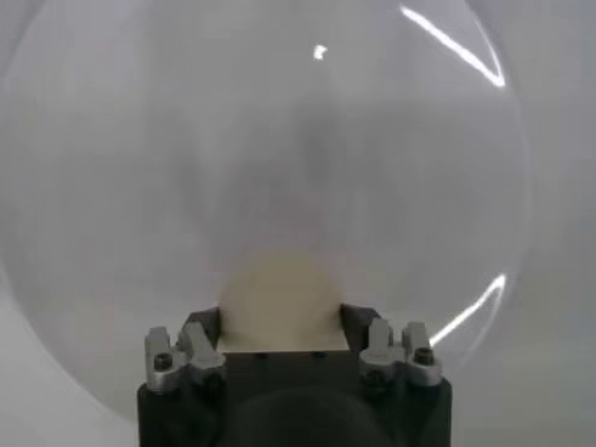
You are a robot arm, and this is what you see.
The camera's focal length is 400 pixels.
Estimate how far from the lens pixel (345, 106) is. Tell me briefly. That's 25.5 cm.
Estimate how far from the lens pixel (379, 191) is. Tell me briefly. That's 25.8 cm.
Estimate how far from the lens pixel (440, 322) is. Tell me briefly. That's 26.2 cm.
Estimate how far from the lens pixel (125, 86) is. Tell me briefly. That's 23.5 cm.
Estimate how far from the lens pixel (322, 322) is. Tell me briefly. That's 23.7 cm.
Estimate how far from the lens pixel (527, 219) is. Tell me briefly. That's 26.8 cm.
